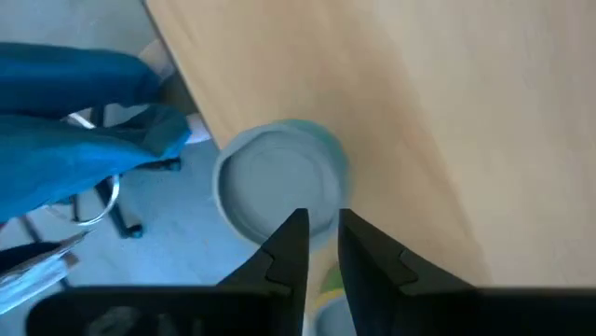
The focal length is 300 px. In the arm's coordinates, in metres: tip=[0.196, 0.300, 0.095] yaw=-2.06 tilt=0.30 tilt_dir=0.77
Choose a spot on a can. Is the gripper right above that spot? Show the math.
Can: pixel (279, 187)
Spot straight below the gripper: (338, 194)
Error right in the picture ≈ -0.027 m
Error up in the picture ≈ 0.002 m
Picture right, in the arm's axes = (cos(yaw), sin(yaw)) = (cos(-2.06), sin(-2.06)) = (-0.470, -0.883)
Picture up, in the arm's axes = (-sin(yaw), cos(yaw)) = (0.883, -0.470)
Move = error right × picture right + error up × picture up = -0.027 × (-0.470, -0.883) + 0.002 × (0.883, -0.470) = (0.014, 0.023) m
Target = tip + move = (0.196, 0.300) + (0.014, 0.023) = (0.210, 0.323) m
Distance to move = √(0.014² + 0.023²) = 0.027 m
Lined up (within 0.02 m)? 0.027 ≥ 0.02, so no
